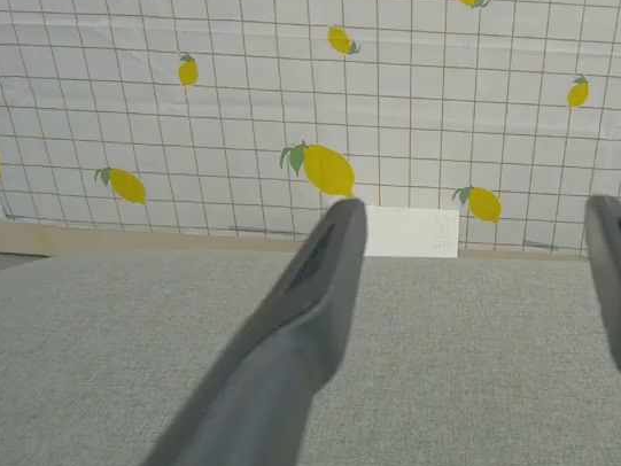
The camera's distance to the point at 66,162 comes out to 104 centimeters.
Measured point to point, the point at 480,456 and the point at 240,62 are 74 centimeters apart.
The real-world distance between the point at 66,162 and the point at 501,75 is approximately 73 centimeters.
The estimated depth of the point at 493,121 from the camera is 82 centimeters.
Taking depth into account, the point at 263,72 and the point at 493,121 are 36 centimeters apart.
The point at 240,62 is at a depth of 87 centimeters.
